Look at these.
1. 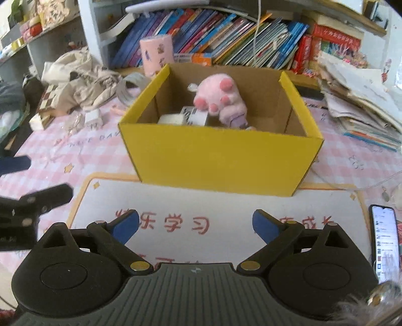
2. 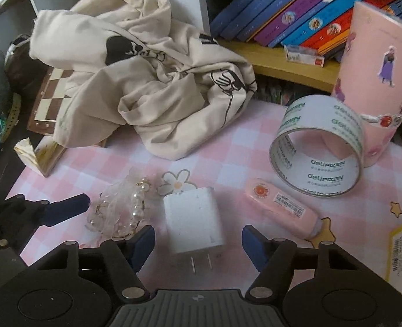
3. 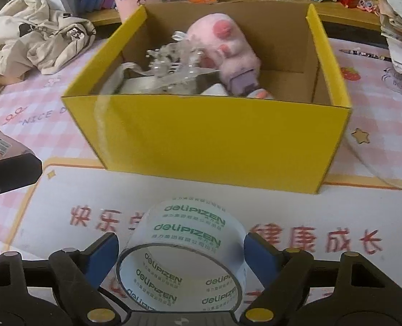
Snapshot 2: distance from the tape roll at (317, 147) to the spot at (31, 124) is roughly 38.2 cm
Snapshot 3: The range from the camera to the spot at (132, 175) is 30.2 cm.
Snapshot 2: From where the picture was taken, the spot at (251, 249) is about 11.3 cm away.
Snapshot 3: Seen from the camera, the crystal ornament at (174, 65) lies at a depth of 29.2 cm.
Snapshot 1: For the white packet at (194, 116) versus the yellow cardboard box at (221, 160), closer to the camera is the yellow cardboard box.
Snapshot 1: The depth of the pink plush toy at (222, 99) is 31.0 cm.
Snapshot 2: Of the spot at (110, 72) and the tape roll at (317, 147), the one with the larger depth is the tape roll at (317, 147).
